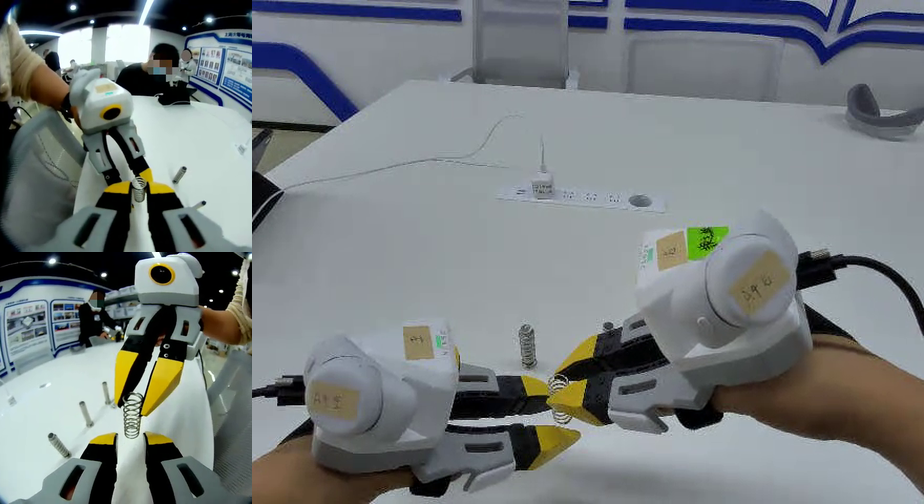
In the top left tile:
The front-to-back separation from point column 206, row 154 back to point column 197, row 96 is 105.3 inches.
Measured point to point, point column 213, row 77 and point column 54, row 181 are 134.4 inches apart.
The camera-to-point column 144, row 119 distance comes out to 17.9 inches.
